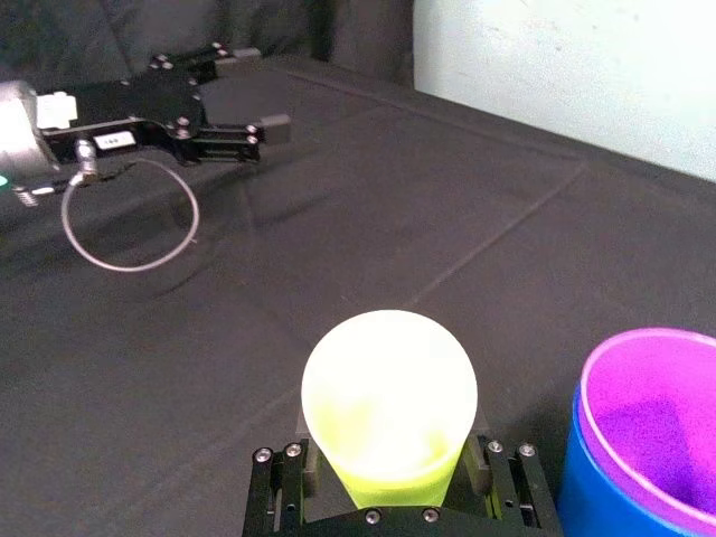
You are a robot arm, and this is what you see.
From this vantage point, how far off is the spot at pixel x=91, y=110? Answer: The spot at pixel x=91, y=110 sits about 274 mm away.
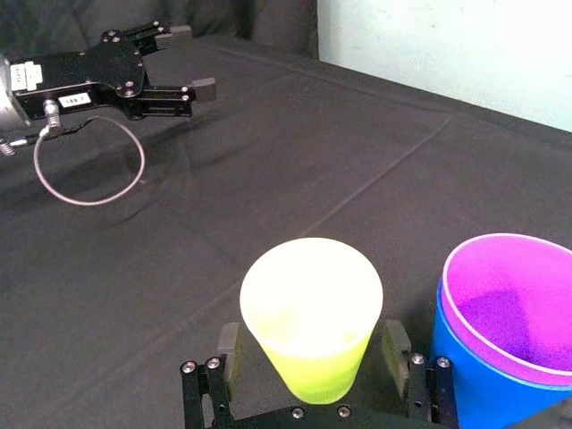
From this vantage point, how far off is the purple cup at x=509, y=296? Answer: The purple cup at x=509, y=296 sits about 174 mm away.
